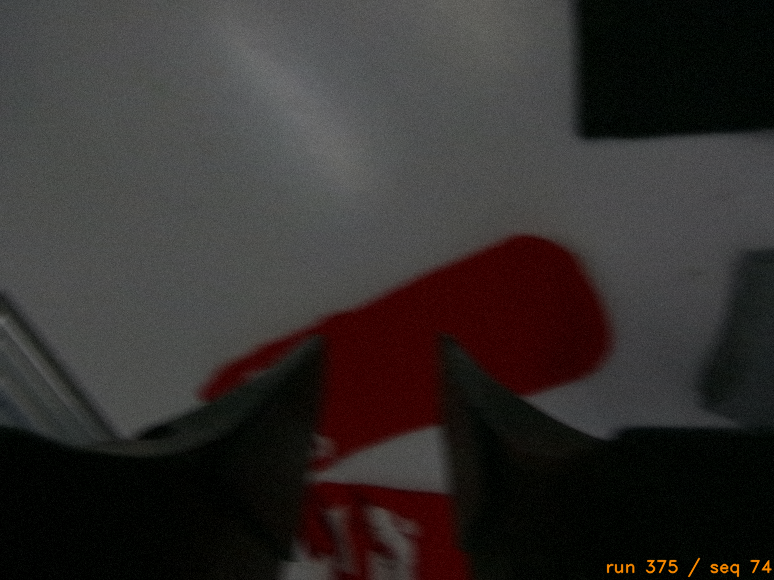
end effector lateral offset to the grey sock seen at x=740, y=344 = Right: 16 cm.
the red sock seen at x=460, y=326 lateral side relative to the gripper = Right.
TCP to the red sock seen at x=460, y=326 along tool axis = 6 cm.
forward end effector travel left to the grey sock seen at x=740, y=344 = 3 cm.
